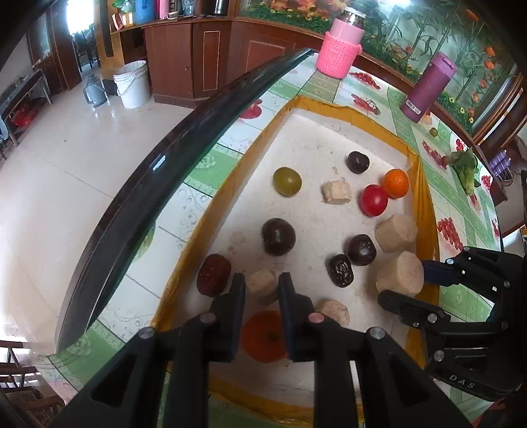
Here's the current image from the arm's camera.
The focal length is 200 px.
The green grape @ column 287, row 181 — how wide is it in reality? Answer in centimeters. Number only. 2.6
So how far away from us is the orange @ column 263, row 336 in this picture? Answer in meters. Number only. 0.106
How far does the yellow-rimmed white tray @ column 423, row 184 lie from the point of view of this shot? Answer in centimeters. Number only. 17.8
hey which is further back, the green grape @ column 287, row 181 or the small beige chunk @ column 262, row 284 green grape
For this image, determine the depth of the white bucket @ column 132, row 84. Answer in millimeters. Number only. 1038
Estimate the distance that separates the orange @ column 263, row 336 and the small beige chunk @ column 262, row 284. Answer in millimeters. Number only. 32
